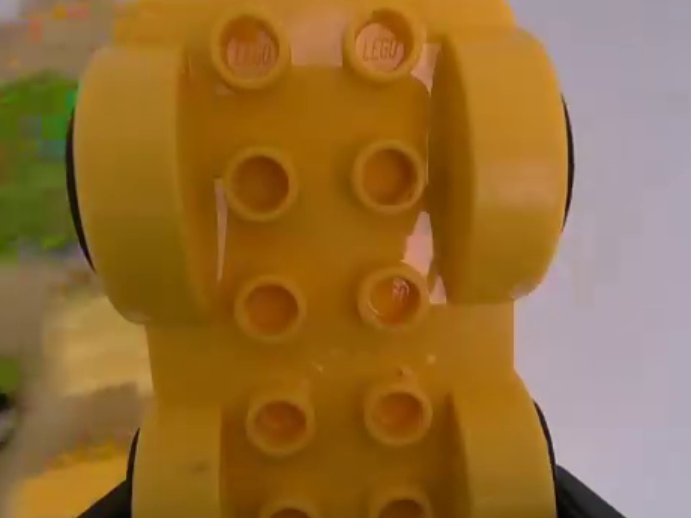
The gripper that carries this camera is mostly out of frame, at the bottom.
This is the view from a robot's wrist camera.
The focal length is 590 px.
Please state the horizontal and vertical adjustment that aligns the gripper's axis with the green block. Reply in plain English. Adjust 13.1cm left and 1.8cm up.
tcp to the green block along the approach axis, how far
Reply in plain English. That'd be 15.0cm.
